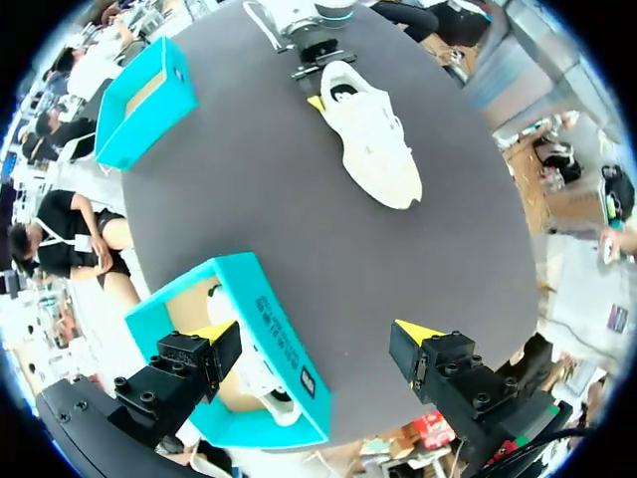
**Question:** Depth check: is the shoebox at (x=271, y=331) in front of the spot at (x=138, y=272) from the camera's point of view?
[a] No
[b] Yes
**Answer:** b

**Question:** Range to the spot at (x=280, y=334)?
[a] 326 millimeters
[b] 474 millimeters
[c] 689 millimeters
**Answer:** a

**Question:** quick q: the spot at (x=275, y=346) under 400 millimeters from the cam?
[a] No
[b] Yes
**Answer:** b

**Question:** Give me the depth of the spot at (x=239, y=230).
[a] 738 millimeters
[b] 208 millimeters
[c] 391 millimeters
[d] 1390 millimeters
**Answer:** c

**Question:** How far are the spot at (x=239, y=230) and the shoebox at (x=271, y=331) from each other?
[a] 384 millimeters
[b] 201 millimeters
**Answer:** b

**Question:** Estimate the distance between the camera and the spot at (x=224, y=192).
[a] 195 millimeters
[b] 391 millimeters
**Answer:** b

